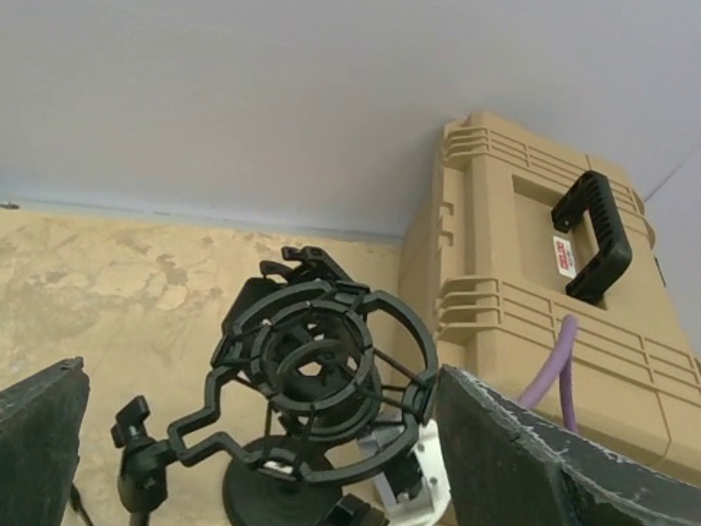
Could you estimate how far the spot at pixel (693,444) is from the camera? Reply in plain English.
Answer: 46.9 centimetres or so.
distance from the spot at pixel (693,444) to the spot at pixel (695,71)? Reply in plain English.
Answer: Around 55.4 centimetres.
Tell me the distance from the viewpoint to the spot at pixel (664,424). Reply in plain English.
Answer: I'd say 47.3 centimetres.
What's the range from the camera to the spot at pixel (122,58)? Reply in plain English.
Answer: About 60.0 centimetres.
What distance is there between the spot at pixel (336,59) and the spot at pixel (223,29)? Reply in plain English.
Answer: My estimate is 12.5 centimetres.
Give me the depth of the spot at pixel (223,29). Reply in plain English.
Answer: Approximately 60.9 centimetres.
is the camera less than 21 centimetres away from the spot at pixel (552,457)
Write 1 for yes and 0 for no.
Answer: 1
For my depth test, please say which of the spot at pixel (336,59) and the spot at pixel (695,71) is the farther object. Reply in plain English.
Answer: The spot at pixel (695,71) is the farther one.
